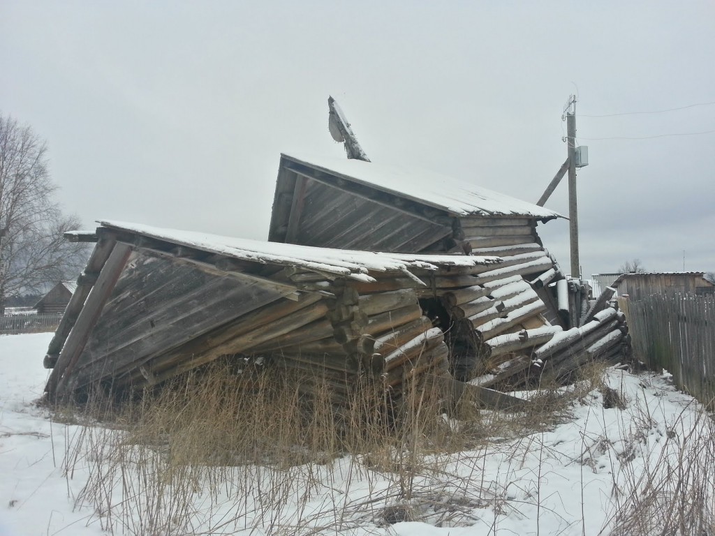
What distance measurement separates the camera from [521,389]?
27.3 ft

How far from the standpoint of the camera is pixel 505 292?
364 inches

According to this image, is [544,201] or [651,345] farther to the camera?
[544,201]

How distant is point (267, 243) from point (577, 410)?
4965mm

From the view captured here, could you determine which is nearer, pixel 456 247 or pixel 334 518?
pixel 334 518

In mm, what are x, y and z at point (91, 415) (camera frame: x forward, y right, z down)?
(6266, -3409, 1895)

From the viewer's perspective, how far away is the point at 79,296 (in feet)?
24.0

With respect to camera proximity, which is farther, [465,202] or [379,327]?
[465,202]

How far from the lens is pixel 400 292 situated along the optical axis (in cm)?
630

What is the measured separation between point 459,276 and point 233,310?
3.84m

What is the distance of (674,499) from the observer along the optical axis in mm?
2984

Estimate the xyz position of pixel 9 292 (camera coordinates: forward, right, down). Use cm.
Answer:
(2723, -1941, 134)

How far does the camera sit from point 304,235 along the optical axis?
12.0 metres

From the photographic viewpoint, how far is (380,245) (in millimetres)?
10586

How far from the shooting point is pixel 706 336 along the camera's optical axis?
734cm

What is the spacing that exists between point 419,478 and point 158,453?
232 centimetres

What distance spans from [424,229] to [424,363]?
4219 mm

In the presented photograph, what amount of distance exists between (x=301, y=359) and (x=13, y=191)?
24.7 meters

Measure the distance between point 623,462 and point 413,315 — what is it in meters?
2.88

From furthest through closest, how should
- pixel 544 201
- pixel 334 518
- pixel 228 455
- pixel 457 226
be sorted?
pixel 544 201 > pixel 457 226 > pixel 228 455 > pixel 334 518

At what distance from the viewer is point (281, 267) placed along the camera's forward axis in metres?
5.51

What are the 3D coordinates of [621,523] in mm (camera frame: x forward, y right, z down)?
(3051, 1651, 1599)

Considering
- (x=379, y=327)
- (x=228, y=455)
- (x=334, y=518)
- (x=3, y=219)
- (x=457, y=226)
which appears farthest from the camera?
(x=3, y=219)
